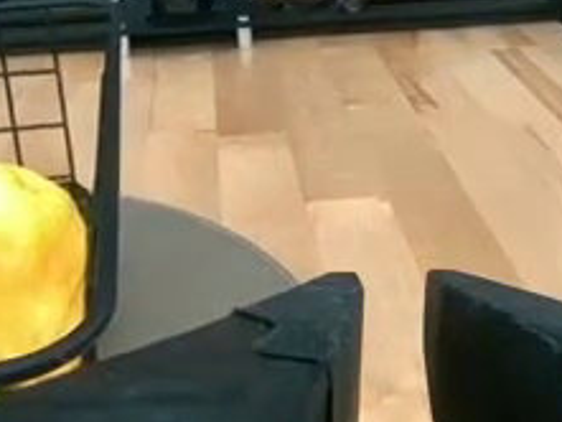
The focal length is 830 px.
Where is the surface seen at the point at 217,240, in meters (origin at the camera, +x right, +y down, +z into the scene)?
(-0.034, 0.016, 0.457)

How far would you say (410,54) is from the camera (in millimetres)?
672

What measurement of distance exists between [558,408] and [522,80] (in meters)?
0.59

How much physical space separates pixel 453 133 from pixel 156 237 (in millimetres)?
220

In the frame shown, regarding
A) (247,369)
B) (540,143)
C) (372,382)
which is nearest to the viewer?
(247,369)

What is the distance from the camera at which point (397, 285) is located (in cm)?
41.9

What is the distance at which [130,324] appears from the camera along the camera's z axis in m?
0.40

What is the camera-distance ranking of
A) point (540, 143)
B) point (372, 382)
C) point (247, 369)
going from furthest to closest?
point (540, 143) → point (372, 382) → point (247, 369)

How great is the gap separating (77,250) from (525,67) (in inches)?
17.56

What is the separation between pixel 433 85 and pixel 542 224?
0.20 meters

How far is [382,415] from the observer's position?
353 mm

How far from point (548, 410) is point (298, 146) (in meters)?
0.48

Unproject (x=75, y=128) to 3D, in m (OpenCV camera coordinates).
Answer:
(-0.142, -0.058, 0.574)

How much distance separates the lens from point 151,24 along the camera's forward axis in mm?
681

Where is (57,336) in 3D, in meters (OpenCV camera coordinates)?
(-0.082, 0.046, 0.311)

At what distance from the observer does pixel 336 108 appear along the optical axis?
1.931 feet

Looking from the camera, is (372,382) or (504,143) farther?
(504,143)

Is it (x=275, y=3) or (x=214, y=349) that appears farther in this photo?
(x=275, y=3)

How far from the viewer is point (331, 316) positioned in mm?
85

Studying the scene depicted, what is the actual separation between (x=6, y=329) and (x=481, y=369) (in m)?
0.25

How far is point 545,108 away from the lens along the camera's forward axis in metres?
0.58

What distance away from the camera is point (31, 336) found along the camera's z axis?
30.7 cm

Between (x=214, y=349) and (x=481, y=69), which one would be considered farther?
(x=481, y=69)
